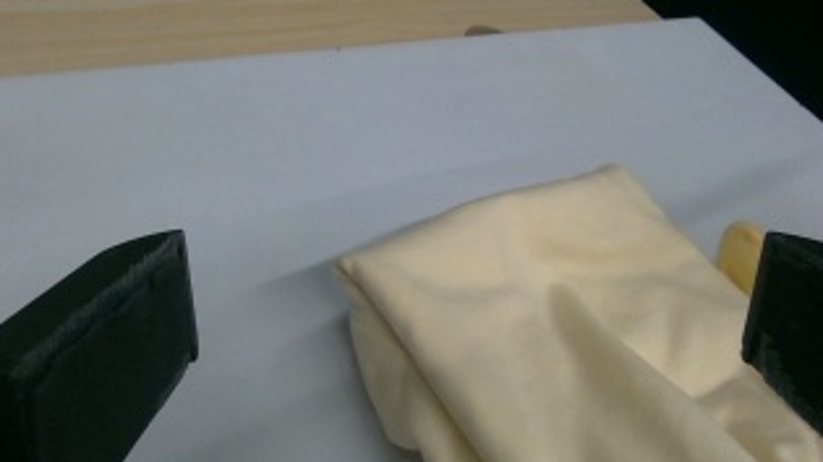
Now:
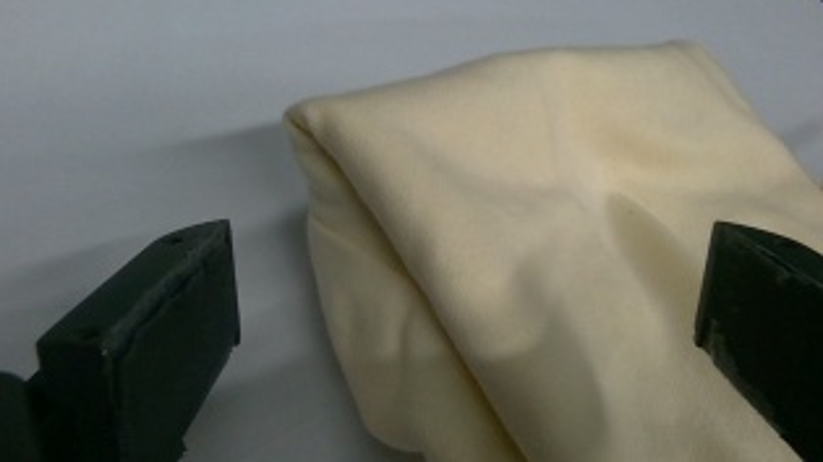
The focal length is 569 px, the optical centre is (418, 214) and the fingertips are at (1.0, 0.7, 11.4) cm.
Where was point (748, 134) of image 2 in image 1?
[656, 231]
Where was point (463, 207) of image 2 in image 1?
[433, 307]
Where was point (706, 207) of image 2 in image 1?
[626, 286]
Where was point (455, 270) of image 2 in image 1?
[427, 343]
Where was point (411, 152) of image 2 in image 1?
[401, 278]
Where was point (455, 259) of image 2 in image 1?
[428, 337]
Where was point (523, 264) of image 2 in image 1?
[474, 337]
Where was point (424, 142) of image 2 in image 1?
[409, 271]
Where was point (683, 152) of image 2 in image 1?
[605, 249]
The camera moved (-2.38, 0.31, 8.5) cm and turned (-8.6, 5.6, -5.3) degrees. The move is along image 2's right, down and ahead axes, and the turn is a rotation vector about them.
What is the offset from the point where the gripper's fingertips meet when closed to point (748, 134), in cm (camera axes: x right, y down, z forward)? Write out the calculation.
In image 1: (656, 231)
Lens distortion: small
Without the rotation = (656, 231) rotated by (8.6, -5.6, 5.3) degrees = (595, 165)
Parallax in x = 595 - 748 = -153 px
Pixels from centre = 595 - 418 = 177 px
Depth = (focal length * move right - pixels from centre * move ahead) / parallax = (569 * (-2.38) - 177 * 8.5) / (-153) = (-1354.22 - 1504.5) / (-153) = -2858.72 / (-153) = 18.7 cm
Right of the camera = (x - centre x) * depth / focal length = (748 - 418) * 18.7 / 569 = 10.8 cm
Down from the camera = (y - centre y) * depth / focal length = (134 - 214) * 18.7 / 569 = -2.6 cm
From the fingertips = (right, down, depth) - fingertips = (10.8, -2.6, 18.7) - (1.0, 0.7, 11.4) = (9.8, -3.3, 7.3) cm
Between the fingers? no
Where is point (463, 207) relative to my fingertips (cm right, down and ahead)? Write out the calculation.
In image 1: (433, 307)
Lens distortion: small
Without the rotation = (433, 307) rotated by (8.6, -5.6, 5.3) degrees = (373, 219)
Parallax in x = 373 - 463 = -90 px
Pixels from centre = 373 - 418 = -45 px
Depth = (focal length * move right - pixels from centre * move ahead) / parallax = (569 * (-2.38) - (-45) * 8.5) / (-90) = (-1354.22 - (-382.5)) / (-90) = -971.72 / (-90) = 10.8 cm
Right of the camera = (x - centre x) * depth / focal length = (463 - 418) * 10.8 / 569 = 0.9 cm
Down from the camera = (y - centre y) * depth / focal length = (207 - 214) * 10.8 / 569 = -0.1 cm
From the fingertips = (right, down, depth) - fingertips = (0.9, -0.1, 10.8) - (1.0, 0.7, 11.4) = (-0.1, -0.8, -0.6) cm
Between the fingers? maybe
